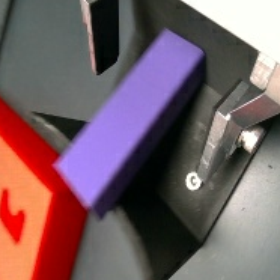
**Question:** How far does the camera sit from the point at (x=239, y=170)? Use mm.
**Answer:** 152 millimeters

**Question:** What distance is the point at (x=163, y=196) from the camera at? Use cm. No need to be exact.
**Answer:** 18 centimeters

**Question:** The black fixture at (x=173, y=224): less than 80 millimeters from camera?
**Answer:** no

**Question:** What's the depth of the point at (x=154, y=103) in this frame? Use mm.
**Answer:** 141 millimeters

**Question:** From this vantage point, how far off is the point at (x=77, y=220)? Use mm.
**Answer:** 223 millimeters

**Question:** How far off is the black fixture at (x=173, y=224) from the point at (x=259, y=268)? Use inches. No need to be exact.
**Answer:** 2 inches

